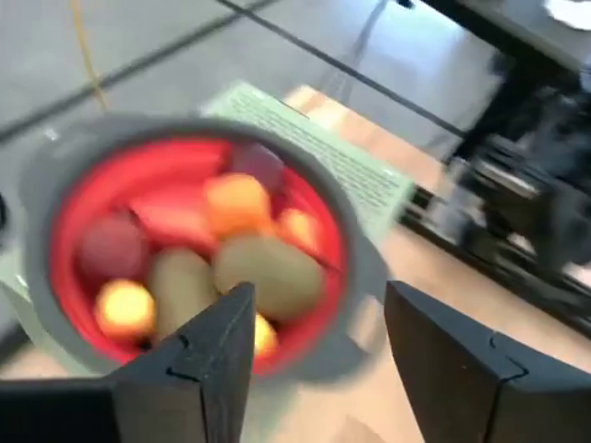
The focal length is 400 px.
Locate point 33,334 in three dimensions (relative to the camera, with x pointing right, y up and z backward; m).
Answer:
(-0.246, -0.106, -0.363)

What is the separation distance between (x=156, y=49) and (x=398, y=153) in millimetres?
1916

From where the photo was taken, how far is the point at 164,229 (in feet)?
0.833

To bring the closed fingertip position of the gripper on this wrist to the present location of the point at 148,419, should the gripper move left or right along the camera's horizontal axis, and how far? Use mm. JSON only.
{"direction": "left", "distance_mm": 22}

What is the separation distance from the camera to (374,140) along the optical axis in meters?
0.696

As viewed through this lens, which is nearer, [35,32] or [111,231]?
[111,231]

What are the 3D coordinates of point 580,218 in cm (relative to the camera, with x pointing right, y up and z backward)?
(22.0, 0.2, -31.3)

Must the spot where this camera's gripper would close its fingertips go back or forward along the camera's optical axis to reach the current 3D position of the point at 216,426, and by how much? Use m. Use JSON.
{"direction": "back", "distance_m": 0.042}

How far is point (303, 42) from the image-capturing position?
2544mm

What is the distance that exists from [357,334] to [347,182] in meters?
0.211

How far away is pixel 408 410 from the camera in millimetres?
435

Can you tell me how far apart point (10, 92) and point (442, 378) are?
219.2cm

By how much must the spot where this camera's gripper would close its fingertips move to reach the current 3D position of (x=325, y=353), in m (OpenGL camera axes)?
(0.009, -0.048, -0.095)

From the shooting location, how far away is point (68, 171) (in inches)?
9.44

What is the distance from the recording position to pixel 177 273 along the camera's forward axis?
0.237 metres

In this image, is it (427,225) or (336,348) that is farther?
(427,225)

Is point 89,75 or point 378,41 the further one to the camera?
point 378,41

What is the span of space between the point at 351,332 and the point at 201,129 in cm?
17.9

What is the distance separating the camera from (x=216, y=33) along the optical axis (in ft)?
7.845

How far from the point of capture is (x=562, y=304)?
0.548 meters

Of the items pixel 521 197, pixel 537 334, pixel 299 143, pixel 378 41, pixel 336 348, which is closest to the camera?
pixel 336 348

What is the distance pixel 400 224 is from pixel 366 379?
242mm

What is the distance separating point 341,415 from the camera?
41.5cm

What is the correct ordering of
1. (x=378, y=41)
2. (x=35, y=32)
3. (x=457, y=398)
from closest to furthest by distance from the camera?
(x=457, y=398) → (x=35, y=32) → (x=378, y=41)

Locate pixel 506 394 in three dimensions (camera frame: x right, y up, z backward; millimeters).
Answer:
(31, -25, -58)

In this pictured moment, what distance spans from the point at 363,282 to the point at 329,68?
2420 millimetres

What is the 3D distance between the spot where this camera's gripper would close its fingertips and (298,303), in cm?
12.9
